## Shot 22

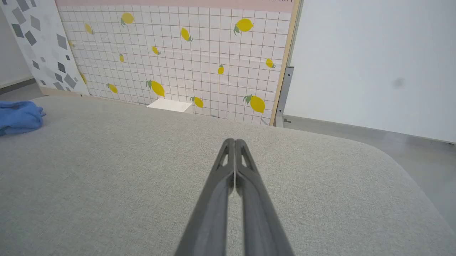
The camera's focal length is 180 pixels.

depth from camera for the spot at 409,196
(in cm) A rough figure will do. 29 cm.
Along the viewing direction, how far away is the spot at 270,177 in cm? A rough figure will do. 29 cm.
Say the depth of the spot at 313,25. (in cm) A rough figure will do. 83 cm.
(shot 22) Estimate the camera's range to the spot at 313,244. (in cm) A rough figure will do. 21 cm.
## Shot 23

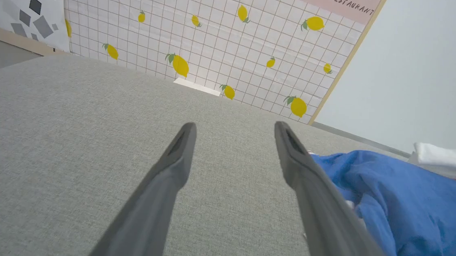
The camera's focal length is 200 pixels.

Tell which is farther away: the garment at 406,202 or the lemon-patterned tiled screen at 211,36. The lemon-patterned tiled screen.
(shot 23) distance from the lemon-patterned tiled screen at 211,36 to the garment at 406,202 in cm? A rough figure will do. 80 cm.
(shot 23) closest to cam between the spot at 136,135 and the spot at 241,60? The spot at 136,135.
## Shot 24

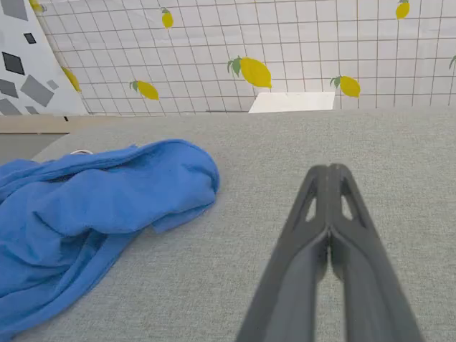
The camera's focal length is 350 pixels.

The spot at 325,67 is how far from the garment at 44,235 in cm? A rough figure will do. 77 cm.
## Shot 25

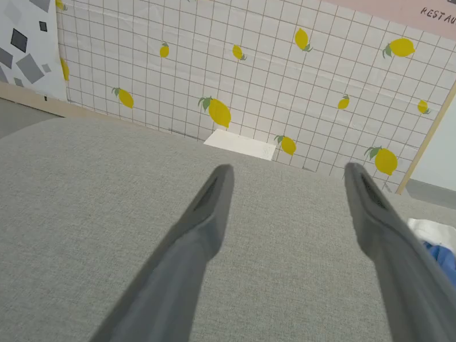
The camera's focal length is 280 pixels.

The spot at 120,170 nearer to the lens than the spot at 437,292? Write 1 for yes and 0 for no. 0
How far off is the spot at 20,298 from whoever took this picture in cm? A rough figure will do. 23 cm.
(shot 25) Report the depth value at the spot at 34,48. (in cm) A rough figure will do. 103 cm.
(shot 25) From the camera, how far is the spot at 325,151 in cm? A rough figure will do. 91 cm.
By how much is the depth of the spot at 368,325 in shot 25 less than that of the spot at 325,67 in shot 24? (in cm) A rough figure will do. 64 cm.
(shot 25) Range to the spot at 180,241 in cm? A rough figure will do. 8 cm.
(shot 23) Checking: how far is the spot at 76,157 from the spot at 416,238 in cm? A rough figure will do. 35 cm.
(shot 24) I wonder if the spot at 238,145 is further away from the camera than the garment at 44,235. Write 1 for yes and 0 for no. 1
